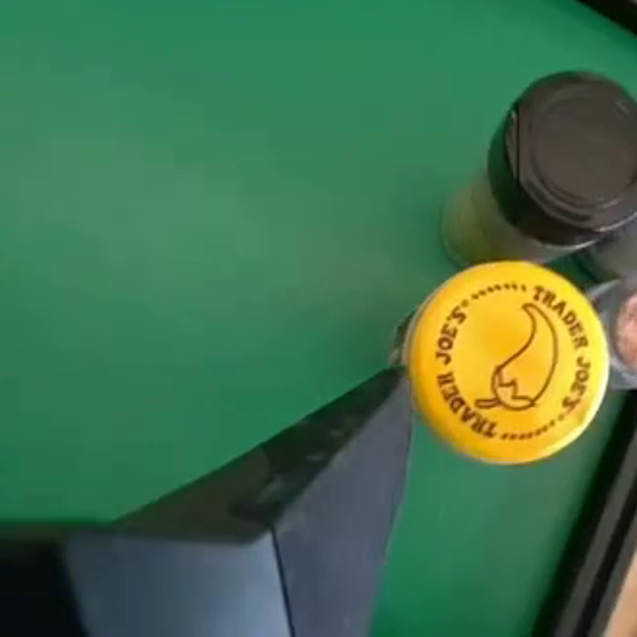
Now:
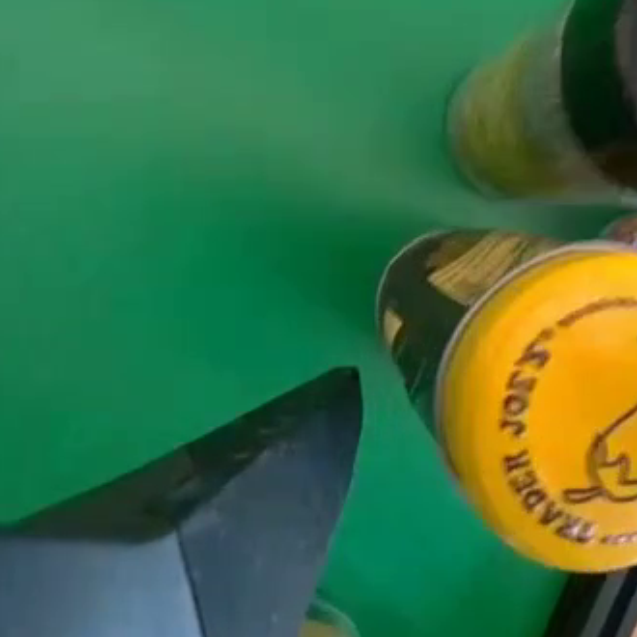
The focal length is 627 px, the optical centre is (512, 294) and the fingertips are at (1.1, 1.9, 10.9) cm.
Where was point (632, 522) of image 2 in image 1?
[522, 425]
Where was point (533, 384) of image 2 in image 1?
[456, 332]
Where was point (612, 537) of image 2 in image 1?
[510, 435]
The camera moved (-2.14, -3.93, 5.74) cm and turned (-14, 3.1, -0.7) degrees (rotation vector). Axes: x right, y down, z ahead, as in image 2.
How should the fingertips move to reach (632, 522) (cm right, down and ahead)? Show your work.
Same point in image 1: (522, 425)
Lens distortion: small
Corrected for the turn = (522, 425) rotated by (14, -3.1, 0.7) degrees = (487, 270)
Parallax in y = 270 − 522 = -252 px
Pixels from centre = 270 − 294 = -24 px
Depth = (focal length × move down − pixels from centre × move ahead) ÷ parallax = (627 × (-3.93) − (-24) × 5.74) ÷ (-252) = (-2464.11 − (-137.76)) ÷ (-252) = -2326.35 ÷ (-252) = 9.2 cm
Right of the camera = (x − centre x) × depth ÷ focal length = (632 − 512) × 9.2 ÷ 627 = 1.8 cm
Down from the camera = (y − centre y) × depth ÷ focal length = (522 − 294) × 9.2 ÷ 627 = 3.3 cm
From the fingertips = (right, down, depth) − fingertips = (1.8, 3.3, 9.2) − (1.1, 1.9, 10.9) = (0.7, 1.4, -1.7) cm
Between the fingers? yes
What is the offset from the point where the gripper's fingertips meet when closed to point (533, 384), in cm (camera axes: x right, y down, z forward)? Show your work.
Same point in image 1: (456, 332)
Lens distortion: small
Corrected for the turn = (456, 332) rotated by (14, -3.1, 0.7) degrees = (421, 176)
Parallax in y = 176 − 384 = -208 px
Pixels from centre = 176 − 294 = -118 px
Depth = (focal length × move down − pixels from centre × move ahead) ÷ parallax = (627 × (-3.93) − (-118) × 5.74) ÷ (-208) = (-2464.11 − (-677.32)) ÷ (-208) = -1786.79 ÷ (-208) = 8.6 cm
Right of the camera = (x − centre x) × depth ÷ focal length = (533 − 512) × 8.6 ÷ 627 = 0.3 cm
Down from the camera = (y − centre y) × depth ÷ focal length = (384 − 294) × 8.6 ÷ 627 = 1.2 cm
From the fingertips = (right, down, depth) − fingertips = (0.3, 1.2, 8.6) − (1.1, 1.9, 10.9) = (-0.8, -0.7, -2.3) cm
Between the fingers? maybe
